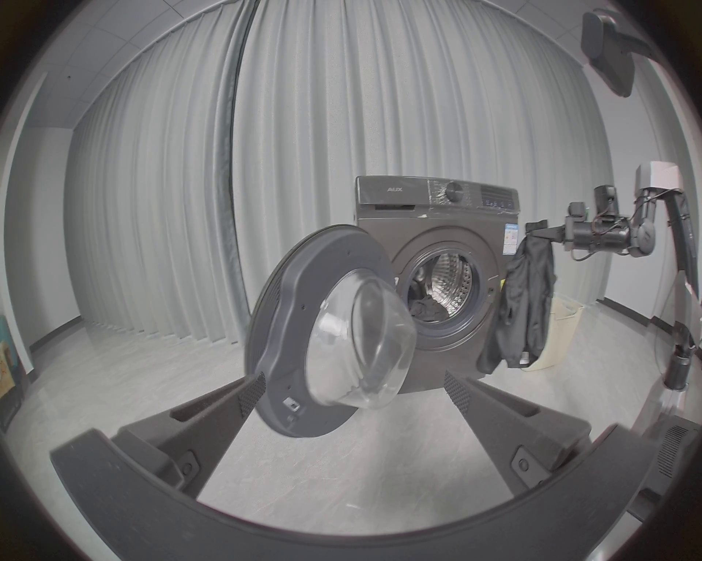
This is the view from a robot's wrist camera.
Of the spot at (x=282, y=125) and the spot at (x=349, y=268), the one nearer the lens is the spot at (x=349, y=268).
The actual distance between the spot at (x=216, y=145) and the spot at (x=327, y=309) is close to 1154 mm.
From where the picture was taken, the spot at (x=333, y=122) is about 845 mm away.
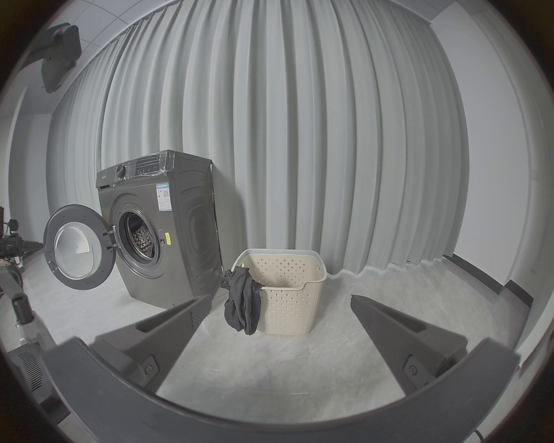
Of the spot at (x=337, y=315) and the spot at (x=320, y=179), the one nearer the lens is the spot at (x=337, y=315).
The actual distance between the spot at (x=325, y=264) and the spot at (x=337, y=315) is close to 403 mm.
From where the picture was taken, the spot at (x=226, y=283) is about 583 mm away.
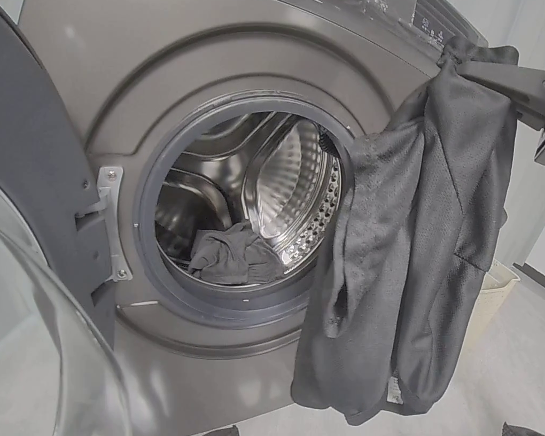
Of the spot at (x=254, y=332) and the spot at (x=492, y=275), the one nearer the lens is the spot at (x=254, y=332).
The actual distance between the spot at (x=240, y=99) and the spot at (x=411, y=51) is close to 231 mm.
From where the picture was taken, the spot at (x=240, y=99) is about 308 mm away.
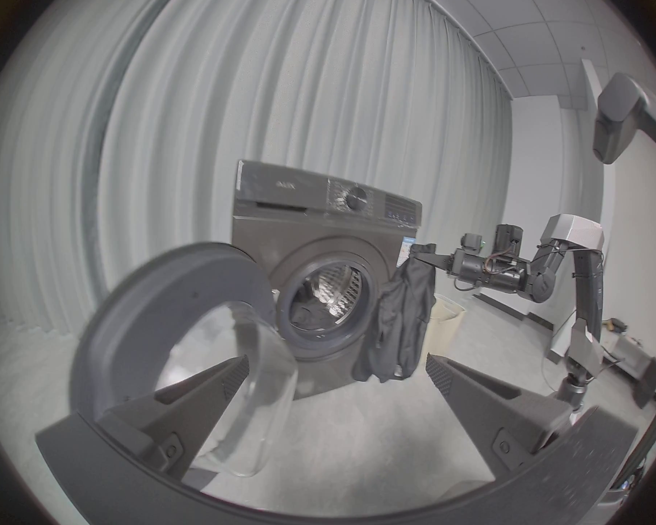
Of the spot at (x=355, y=261) and the spot at (x=435, y=193), the one nearer the lens is the spot at (x=355, y=261).
The actual distance between the spot at (x=435, y=193) and the spot at (x=284, y=339) is close to 1351 mm.
From where the picture was taken, the spot at (x=284, y=339) is about 554 mm away.
